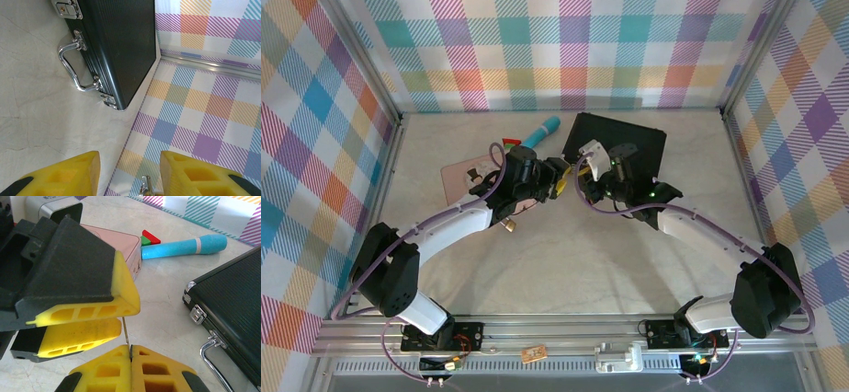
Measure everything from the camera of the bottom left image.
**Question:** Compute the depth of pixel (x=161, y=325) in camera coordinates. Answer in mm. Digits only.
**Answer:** 314

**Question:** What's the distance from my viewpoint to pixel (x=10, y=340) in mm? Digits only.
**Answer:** 100

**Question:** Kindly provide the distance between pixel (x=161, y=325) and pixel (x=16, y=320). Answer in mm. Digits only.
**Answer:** 280

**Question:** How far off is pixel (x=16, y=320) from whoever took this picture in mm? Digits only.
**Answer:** 61

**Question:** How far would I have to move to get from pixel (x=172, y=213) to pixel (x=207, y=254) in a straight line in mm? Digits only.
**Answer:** 219

